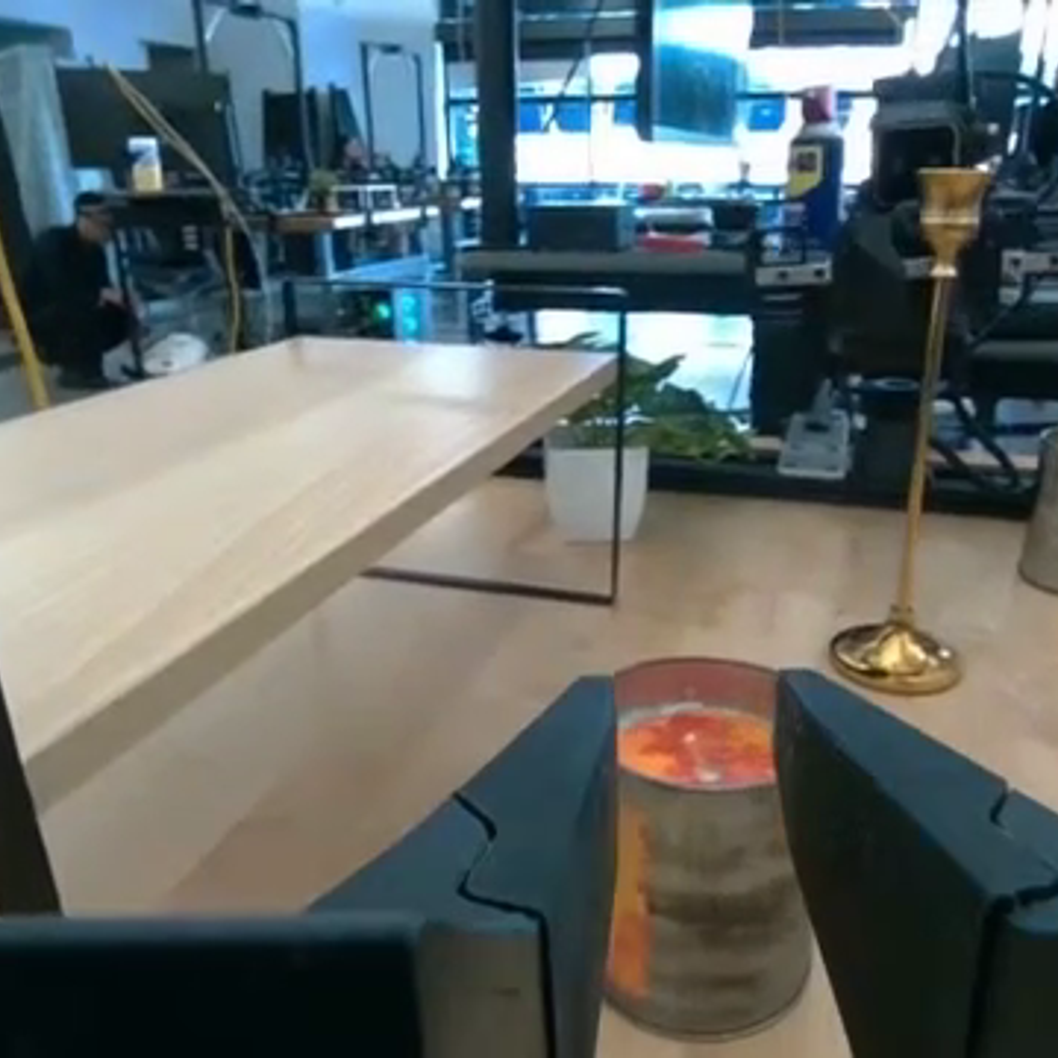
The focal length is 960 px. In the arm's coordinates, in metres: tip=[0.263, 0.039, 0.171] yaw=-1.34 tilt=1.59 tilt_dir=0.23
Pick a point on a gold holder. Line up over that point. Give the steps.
Gold holder: at (894, 659)
Going straight down, the gripper lands: below the picture
Gap right in the picture ≈ 0.136 m
Gap up in the picture ≈ 0.332 m
Picture right, in the arm's axes = (cos(yaw), sin(yaw)) = (cos(-1.34), sin(-1.34)) = (0.229, -0.973)
Picture up, in the arm's axes = (-sin(yaw), cos(yaw)) = (0.973, 0.229)
Move = gap right × picture right + gap up × picture up = 0.136 × (0.229, -0.973) + 0.332 × (0.973, 0.229) = (0.354, -0.056) m
New position = tip + move = (0.263, 0.039) + (0.354, -0.056) = (0.617, -0.017) m
Length of the move = √(0.354² + (-0.056)²) = 0.358 m
Lined up already (within 0.02 m)? 0.358 ≥ 0.02, so no
